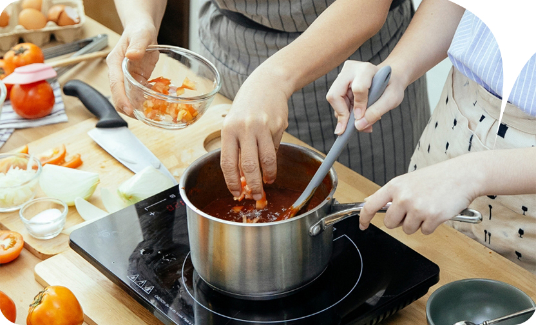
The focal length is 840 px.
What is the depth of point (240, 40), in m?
1.372
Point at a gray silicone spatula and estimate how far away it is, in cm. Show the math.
Pixel: (340, 143)
Edge pixels: (283, 219), (390, 67)
Size in the image = √((390 - 283)² + (219 - 67)²) = 186 px
True size ≈ 21.5 cm
Distance = focal length · true size / size in the image = 840 · 21.5 / 186 = 97.1 cm
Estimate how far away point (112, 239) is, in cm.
104.3
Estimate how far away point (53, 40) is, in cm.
169.5
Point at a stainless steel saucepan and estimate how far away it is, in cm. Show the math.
Pixel: (269, 241)
Edge pixels: (189, 238), (478, 213)
Size in the image = √((478 - 189)² + (238 - 213)²) = 290 px
True size ≈ 32.1 cm
Distance = focal length · true size / size in the image = 840 · 32.1 / 290 = 93.0 cm
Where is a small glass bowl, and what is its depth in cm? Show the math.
Pixel: (176, 73)
Edge pixels: (125, 84), (219, 88)
Size in the image = √((219 - 125)² + (88 - 84)²) = 94 px
True size ≈ 12.5 cm
Distance = focal length · true size / size in the image = 840 · 12.5 / 94 = 111.7 cm
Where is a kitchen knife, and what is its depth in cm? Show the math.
Pixel: (114, 130)
Edge pixels: (68, 81), (175, 184)
Size in the image = √((175 - 68)² + (184 - 81)²) = 149 px
True size ≈ 22.6 cm
Distance = focal length · true size / size in the image = 840 · 22.6 / 149 = 127.4 cm
